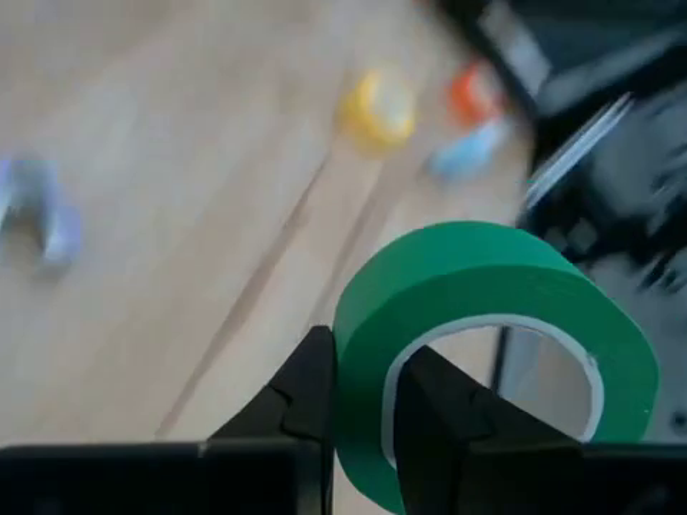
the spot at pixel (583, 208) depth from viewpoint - 26.4 inches
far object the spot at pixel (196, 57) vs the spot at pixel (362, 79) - the spot at pixel (362, 79)
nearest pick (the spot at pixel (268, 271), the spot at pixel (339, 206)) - the spot at pixel (268, 271)
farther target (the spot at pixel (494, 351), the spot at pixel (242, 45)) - the spot at pixel (494, 351)
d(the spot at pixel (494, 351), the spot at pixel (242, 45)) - 13.0 inches
